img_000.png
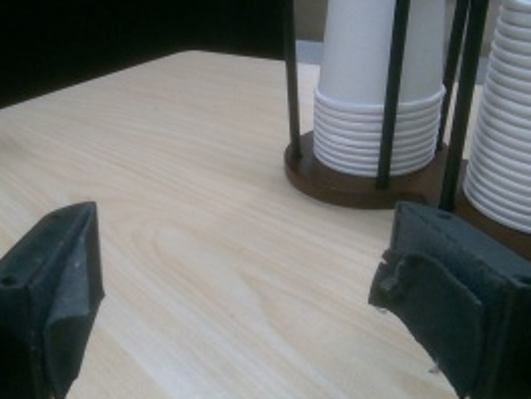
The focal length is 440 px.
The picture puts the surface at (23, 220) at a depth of 10.9 in.
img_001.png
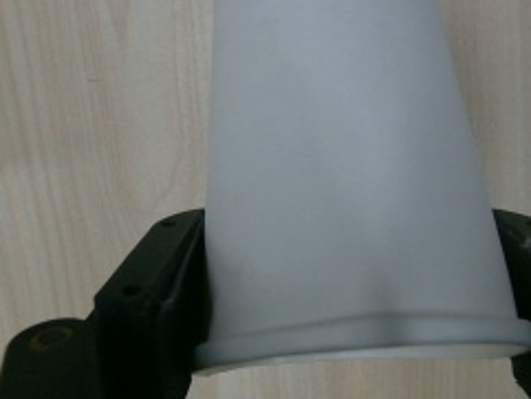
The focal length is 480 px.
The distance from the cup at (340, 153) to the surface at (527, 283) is 1.4 in.
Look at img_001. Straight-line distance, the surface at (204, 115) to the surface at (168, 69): 0.9 in.
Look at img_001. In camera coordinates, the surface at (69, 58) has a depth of 7.9 in.
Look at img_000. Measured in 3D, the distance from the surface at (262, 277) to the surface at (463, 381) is 5.7 in.
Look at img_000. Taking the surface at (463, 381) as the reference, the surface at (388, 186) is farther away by 7.2 in.
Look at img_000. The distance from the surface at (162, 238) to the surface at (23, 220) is 4.2 in.
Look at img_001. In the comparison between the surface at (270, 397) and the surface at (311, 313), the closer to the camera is the surface at (311, 313).
